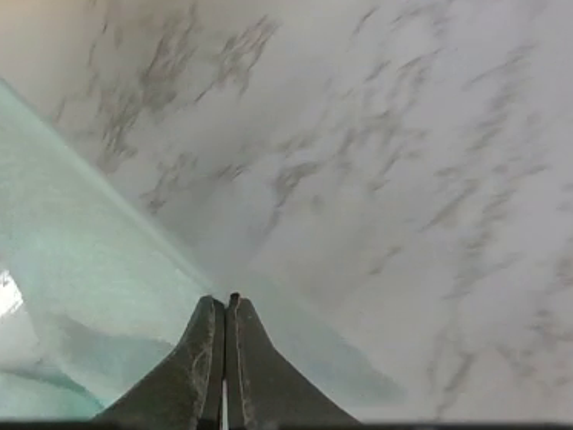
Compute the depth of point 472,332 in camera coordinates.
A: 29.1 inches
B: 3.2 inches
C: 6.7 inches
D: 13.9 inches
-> D: 13.9 inches
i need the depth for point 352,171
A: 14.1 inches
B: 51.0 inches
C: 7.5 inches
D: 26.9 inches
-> A: 14.1 inches
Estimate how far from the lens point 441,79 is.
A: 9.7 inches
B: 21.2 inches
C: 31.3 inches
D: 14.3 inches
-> D: 14.3 inches
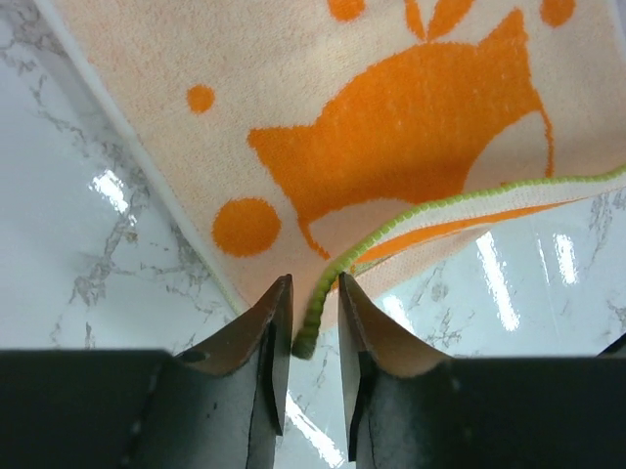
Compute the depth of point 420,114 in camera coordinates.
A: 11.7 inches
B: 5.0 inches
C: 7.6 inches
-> C: 7.6 inches
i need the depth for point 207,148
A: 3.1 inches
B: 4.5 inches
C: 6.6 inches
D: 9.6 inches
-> C: 6.6 inches
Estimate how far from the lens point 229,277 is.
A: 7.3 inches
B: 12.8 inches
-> A: 7.3 inches
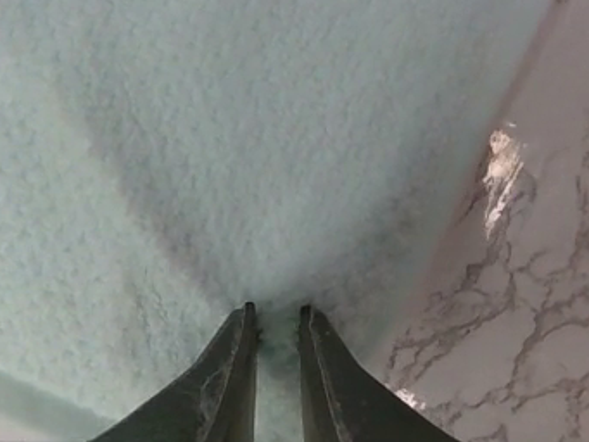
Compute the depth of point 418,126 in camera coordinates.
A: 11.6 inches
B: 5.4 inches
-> B: 5.4 inches
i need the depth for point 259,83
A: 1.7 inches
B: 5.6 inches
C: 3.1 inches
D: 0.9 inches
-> B: 5.6 inches
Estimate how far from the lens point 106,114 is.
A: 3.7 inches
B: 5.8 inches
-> B: 5.8 inches
